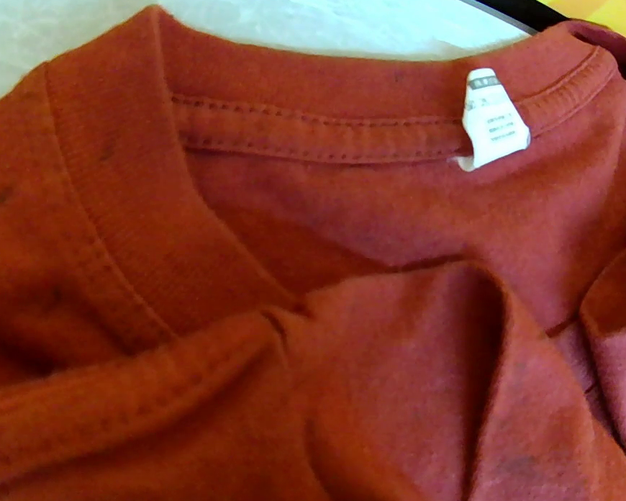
Input: Checking: how far is pixel 500,20 from my camera right now?
Output: 0.127 m
Input: Distance of pixel 452,438 from camera < 0.21 m?
Output: yes
Input: Tell me by how much pixel 294,161 is farther from the camera than pixel 43,348.
Output: 0.020 m
